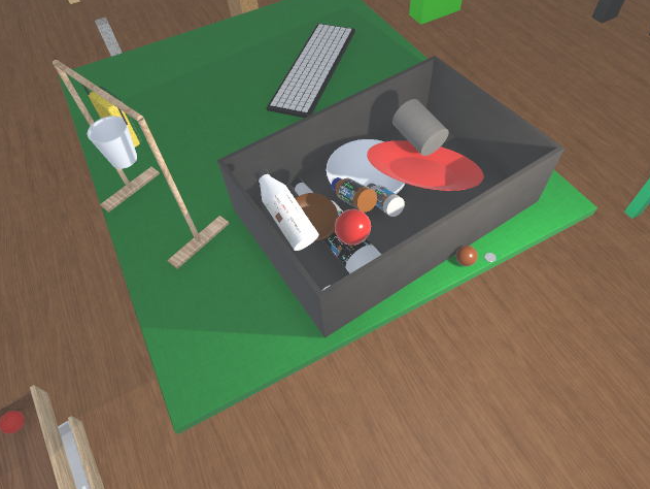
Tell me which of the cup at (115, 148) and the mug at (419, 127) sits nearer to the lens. cup
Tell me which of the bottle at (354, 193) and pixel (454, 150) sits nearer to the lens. bottle at (354, 193)
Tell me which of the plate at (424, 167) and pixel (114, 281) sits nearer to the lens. plate at (424, 167)
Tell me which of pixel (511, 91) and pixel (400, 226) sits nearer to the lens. pixel (400, 226)
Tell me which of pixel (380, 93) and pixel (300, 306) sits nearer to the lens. pixel (300, 306)
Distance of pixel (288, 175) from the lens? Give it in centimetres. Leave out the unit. 114.5
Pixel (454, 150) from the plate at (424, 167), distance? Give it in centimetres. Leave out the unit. 19.0
